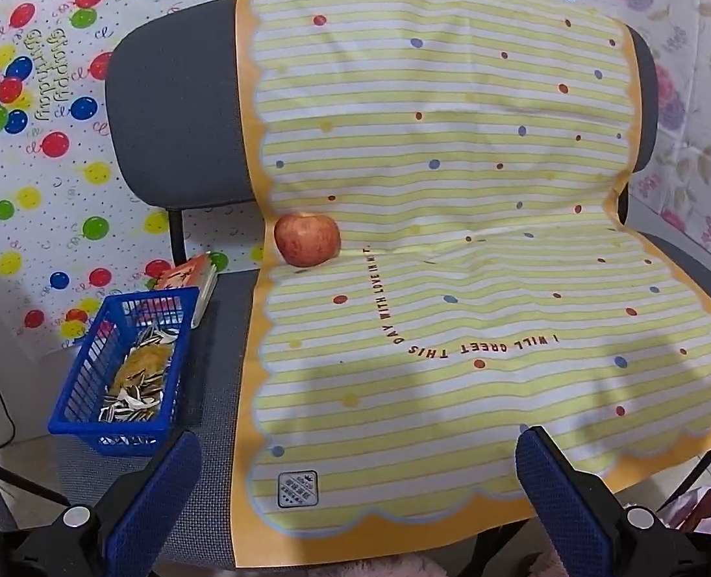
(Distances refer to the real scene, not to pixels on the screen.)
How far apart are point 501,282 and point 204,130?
0.395 meters

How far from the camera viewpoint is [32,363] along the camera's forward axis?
2.144ft

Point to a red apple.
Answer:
(306,239)

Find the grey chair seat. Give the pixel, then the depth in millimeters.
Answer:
[217, 400], 330 millimeters

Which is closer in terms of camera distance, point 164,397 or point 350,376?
point 164,397

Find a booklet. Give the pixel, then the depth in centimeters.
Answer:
(190,273), 45.2 centimeters

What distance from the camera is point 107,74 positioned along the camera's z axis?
0.399m

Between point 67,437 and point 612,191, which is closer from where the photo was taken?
point 67,437

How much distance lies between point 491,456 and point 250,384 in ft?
0.702

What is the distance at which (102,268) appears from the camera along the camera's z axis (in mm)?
622

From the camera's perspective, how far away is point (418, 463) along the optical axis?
0.267m

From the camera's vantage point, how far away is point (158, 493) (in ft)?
0.253

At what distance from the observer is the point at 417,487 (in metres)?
0.254

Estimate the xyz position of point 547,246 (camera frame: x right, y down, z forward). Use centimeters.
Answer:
(26.3, -6.1, 50.6)

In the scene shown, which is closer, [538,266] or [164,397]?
[164,397]

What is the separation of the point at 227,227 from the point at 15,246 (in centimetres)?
41.5

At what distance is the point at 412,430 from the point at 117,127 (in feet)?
1.623

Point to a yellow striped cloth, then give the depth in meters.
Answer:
[450, 335], 0.358 meters

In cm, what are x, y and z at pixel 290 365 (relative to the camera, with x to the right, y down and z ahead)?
(-5.9, 7.0, 35.8)

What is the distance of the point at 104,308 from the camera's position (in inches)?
13.55

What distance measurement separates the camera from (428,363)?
0.339m
